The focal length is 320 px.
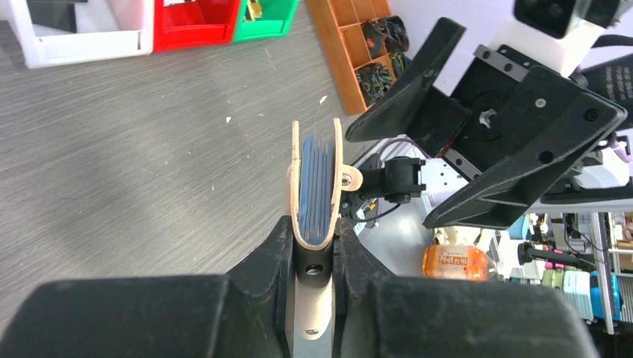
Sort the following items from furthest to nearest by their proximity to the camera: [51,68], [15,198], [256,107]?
[256,107]
[51,68]
[15,198]

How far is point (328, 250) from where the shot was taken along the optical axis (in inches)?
4.49

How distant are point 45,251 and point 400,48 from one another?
75.9 cm

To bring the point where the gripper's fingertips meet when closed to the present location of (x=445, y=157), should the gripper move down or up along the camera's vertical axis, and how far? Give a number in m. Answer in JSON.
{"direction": "up", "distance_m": 0.038}

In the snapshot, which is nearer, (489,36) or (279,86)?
(279,86)

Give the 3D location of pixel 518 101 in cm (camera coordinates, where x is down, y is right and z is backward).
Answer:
(-5.5, 14.0, -22.1)

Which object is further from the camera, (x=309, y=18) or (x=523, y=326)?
(x=309, y=18)

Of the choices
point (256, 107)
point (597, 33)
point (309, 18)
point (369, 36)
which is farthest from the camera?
point (369, 36)

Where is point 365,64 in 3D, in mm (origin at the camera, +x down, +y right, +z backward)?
(-251, 106, -693)

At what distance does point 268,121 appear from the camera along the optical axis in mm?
538

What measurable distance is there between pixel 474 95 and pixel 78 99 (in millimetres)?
391

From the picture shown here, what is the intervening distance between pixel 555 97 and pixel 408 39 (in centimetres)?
68.4

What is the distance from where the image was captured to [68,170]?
0.330 meters

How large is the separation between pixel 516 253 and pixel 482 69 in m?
1.468

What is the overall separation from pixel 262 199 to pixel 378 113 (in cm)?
30.5

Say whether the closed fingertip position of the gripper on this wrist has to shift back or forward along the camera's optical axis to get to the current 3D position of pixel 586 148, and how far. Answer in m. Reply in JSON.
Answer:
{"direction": "forward", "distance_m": 0.040}

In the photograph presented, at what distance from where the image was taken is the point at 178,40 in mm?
392

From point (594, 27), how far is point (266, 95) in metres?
0.429

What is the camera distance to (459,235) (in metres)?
0.954

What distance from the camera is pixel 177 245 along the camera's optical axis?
1.332 ft

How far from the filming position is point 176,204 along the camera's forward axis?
1.347 feet

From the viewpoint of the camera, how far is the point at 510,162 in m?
0.198

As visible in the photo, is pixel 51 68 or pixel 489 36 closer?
pixel 51 68

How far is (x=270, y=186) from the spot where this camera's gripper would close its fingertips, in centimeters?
38.6

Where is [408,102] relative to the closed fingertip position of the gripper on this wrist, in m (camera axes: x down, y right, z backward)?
(-0.083, 0.079, -0.117)

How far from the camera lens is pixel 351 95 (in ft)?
2.220

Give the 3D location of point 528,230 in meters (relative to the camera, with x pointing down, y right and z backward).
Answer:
(0.219, 0.936, -1.407)
